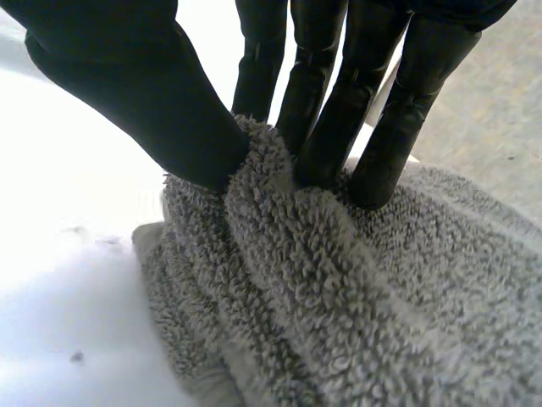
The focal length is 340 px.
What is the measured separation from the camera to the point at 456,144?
0.69 m

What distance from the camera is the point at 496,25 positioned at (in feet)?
2.14

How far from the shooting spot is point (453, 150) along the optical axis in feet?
2.27

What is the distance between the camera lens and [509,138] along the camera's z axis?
2.000 ft

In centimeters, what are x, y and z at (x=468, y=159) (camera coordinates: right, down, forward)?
(40.2, -8.2, 66.3)

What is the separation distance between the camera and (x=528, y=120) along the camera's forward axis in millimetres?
588

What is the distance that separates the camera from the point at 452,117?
701 mm

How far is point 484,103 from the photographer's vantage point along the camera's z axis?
2.142 ft

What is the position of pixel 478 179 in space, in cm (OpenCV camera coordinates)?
(41.1, -4.2, 64.5)

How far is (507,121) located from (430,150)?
151 mm

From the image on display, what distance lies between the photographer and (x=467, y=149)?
66.9cm

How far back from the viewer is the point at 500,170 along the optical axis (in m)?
0.62

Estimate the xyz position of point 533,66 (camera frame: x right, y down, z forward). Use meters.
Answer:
(0.476, -0.241, 0.594)

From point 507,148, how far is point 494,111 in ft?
0.26
